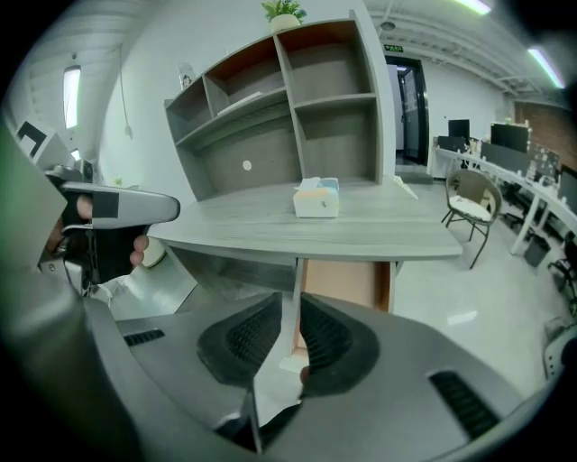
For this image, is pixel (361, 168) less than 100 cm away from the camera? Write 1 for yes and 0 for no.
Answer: 1
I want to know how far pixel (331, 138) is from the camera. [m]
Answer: 0.45 m
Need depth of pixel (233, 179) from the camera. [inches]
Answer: 26 in
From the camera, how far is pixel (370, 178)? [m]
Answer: 0.45 m
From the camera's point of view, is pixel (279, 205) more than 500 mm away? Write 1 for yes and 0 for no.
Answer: 0
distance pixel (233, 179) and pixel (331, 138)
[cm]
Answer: 51 cm
